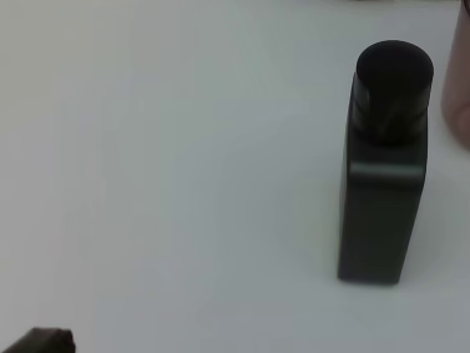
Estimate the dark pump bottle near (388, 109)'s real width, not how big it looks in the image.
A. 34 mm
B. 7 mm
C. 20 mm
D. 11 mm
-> A. 34 mm
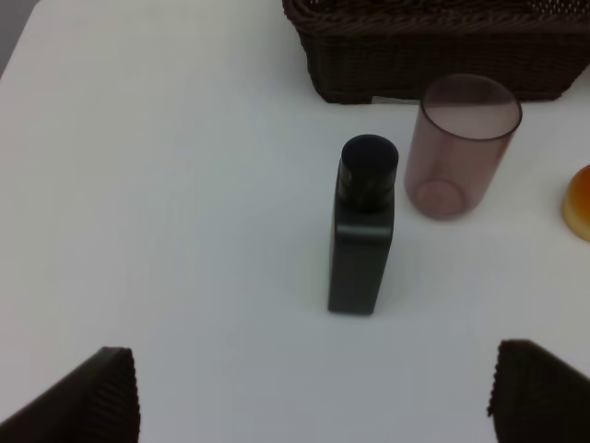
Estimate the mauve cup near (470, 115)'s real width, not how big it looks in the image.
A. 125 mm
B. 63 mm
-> B. 63 mm
